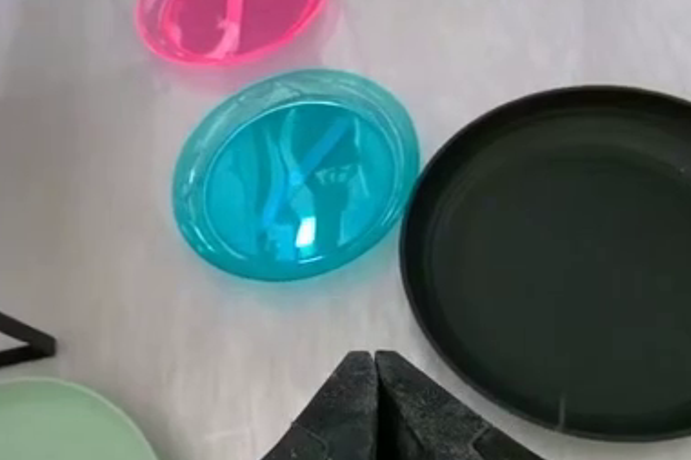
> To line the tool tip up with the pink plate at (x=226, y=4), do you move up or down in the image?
Up.
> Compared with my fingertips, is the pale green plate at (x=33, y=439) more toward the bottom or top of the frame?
Bottom.
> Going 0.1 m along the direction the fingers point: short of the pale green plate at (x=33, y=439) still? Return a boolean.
True
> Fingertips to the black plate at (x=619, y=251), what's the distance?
Roughly 0.243 m.
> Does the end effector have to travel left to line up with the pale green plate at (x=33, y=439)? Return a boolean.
True
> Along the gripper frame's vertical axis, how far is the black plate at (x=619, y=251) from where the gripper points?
Down by 0.033 m.
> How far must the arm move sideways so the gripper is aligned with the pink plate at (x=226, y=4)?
Left by 0.091 m.
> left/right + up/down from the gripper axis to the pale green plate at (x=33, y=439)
Left by 0.176 m, down by 0.139 m.
